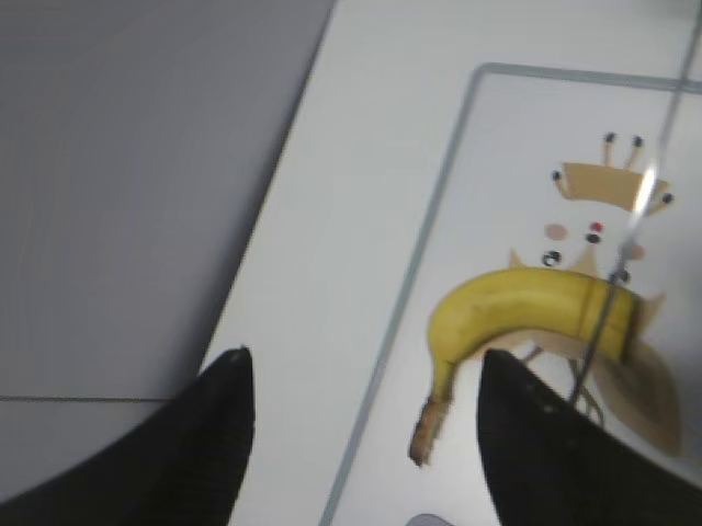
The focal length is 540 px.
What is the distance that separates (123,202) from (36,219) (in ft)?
0.191

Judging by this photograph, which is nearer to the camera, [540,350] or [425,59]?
[540,350]

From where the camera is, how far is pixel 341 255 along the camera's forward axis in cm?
41.8

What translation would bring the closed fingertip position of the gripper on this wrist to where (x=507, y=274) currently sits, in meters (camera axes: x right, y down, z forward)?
(0.088, -0.016, 0.198)

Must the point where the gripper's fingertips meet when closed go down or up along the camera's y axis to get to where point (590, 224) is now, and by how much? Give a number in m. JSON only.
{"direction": "up", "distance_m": 0.046}

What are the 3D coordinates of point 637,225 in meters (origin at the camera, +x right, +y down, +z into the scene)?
(0.166, -0.013, 0.319)

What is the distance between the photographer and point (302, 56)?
48.2 centimetres

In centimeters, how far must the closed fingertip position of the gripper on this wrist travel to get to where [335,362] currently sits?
28.5

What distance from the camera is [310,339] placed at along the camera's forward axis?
414mm

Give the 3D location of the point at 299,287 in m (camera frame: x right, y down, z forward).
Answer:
(-0.043, 0.033, 0.431)

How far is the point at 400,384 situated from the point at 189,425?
0.943ft

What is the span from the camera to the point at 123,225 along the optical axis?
0.394 metres

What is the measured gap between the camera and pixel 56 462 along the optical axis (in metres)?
0.073

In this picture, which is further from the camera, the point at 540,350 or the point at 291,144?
the point at 291,144

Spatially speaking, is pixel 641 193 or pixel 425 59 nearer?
pixel 641 193

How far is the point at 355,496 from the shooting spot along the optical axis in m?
0.361

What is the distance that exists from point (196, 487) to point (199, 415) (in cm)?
1.1

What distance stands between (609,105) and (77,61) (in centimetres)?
33.5

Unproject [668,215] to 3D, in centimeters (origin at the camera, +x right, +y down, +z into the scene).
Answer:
(18.1, -1.8, 31.2)

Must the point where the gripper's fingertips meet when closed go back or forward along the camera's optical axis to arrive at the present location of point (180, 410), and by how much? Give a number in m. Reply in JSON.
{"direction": "back", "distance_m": 0.029}

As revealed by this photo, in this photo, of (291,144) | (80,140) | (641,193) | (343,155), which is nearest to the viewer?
(641,193)

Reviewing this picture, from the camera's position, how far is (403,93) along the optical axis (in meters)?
0.423

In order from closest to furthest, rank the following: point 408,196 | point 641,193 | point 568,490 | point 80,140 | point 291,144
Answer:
1. point 568,490
2. point 641,193
3. point 80,140
4. point 408,196
5. point 291,144

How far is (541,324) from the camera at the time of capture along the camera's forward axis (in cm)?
30.9

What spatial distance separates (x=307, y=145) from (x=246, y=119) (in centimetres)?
5.5

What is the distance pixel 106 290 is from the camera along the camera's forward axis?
0.399 m

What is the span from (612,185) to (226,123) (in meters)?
0.290
